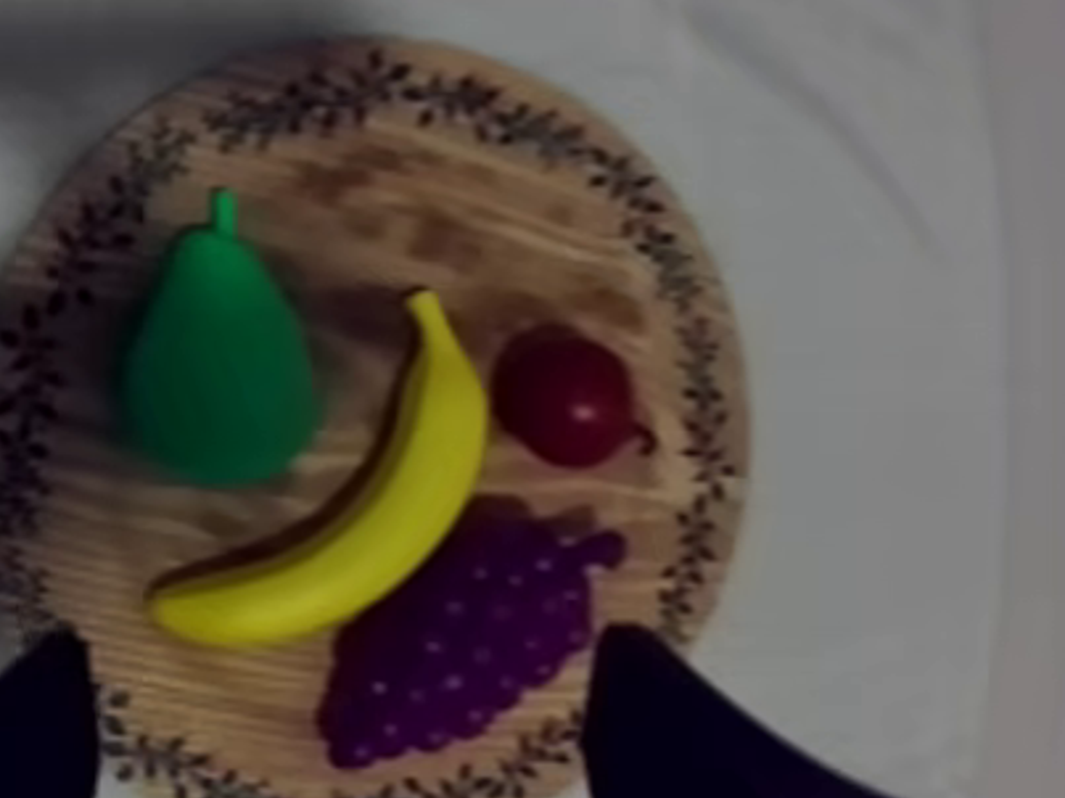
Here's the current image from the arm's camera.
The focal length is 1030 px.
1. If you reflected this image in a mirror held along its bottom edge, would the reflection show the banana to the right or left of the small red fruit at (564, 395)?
Left.
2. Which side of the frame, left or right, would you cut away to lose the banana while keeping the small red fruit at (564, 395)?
Left.
